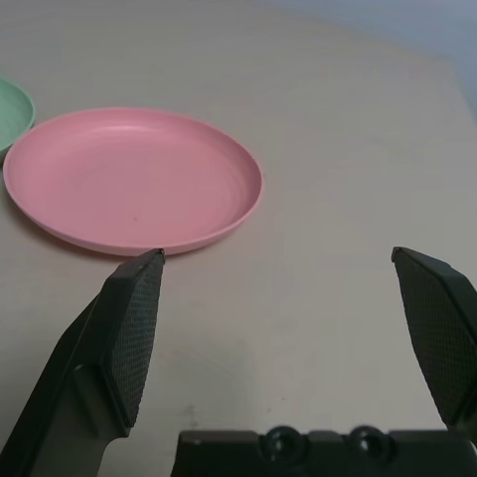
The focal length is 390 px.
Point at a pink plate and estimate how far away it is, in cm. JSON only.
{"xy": [134, 179], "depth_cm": 31.6}
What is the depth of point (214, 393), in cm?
20.7
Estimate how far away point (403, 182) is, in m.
0.397
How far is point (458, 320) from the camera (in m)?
0.086
